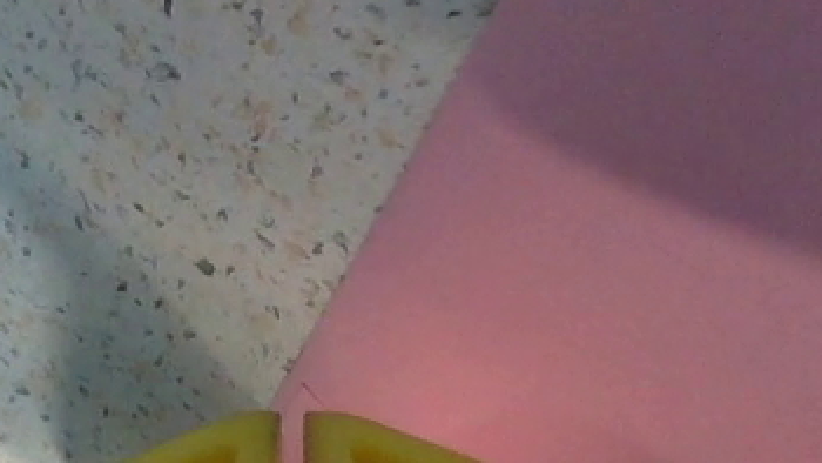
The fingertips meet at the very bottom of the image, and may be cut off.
the move, not forward, that aims the claw at the pink paper at pixel (689, 269), in cm?
right 5.3 centimeters; up 0.0 centimeters
tcp to the pink paper at pixel (689, 269) along the approach axis, how far
Measure in cm.
3.2 centimeters
